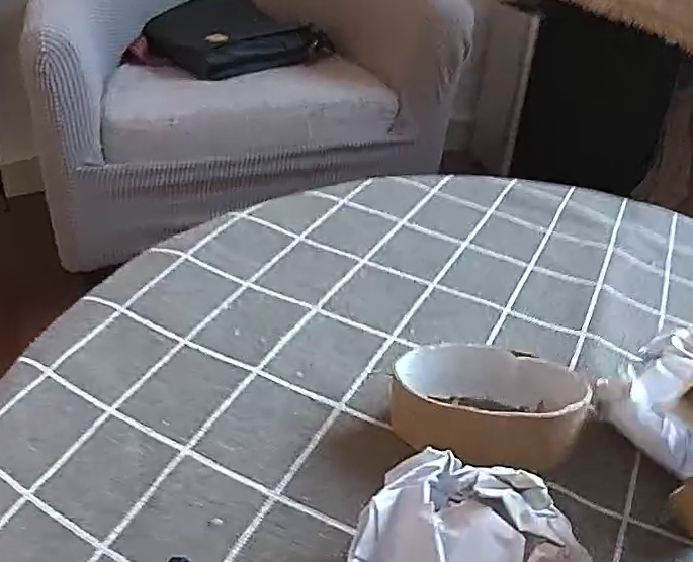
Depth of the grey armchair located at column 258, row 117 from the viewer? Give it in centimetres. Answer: 93.7
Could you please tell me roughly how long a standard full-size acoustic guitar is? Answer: About 1 metre
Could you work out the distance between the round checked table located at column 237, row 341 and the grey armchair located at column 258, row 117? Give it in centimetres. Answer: 77.3
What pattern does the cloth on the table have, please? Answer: A grid of white lines
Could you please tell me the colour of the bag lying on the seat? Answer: Black
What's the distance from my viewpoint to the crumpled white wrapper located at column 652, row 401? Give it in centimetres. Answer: 16.8
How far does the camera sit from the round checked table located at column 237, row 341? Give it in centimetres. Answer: 22.2
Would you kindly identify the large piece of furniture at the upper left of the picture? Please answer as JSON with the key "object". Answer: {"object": "armchair"}
